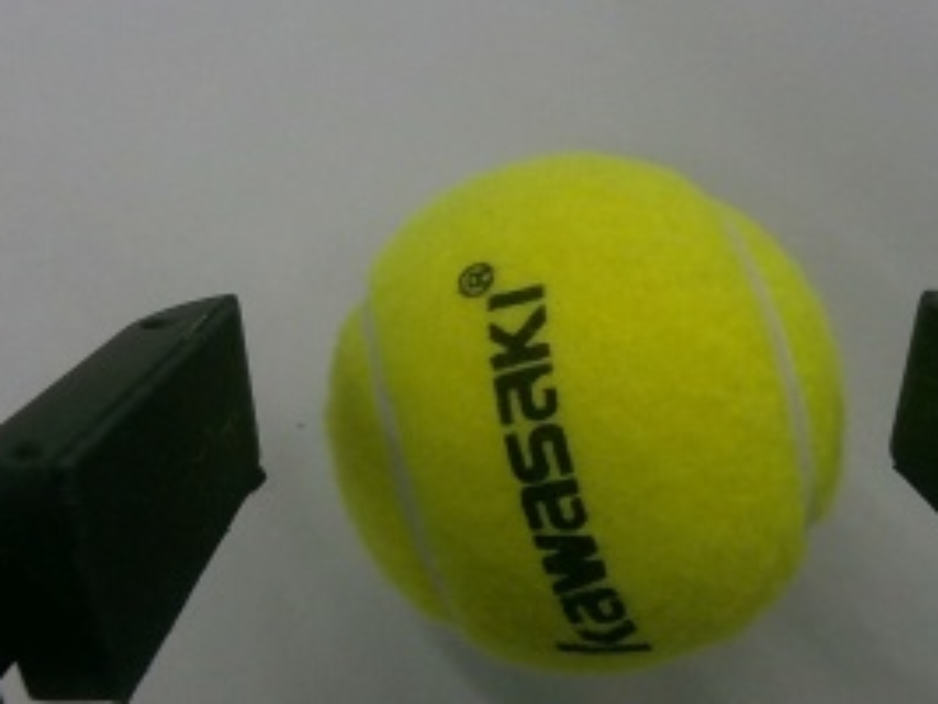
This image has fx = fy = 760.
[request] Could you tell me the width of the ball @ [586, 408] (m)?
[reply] The ball @ [586, 408]: about 0.056 metres.
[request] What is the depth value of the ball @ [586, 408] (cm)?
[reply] That's 7.5 centimetres.
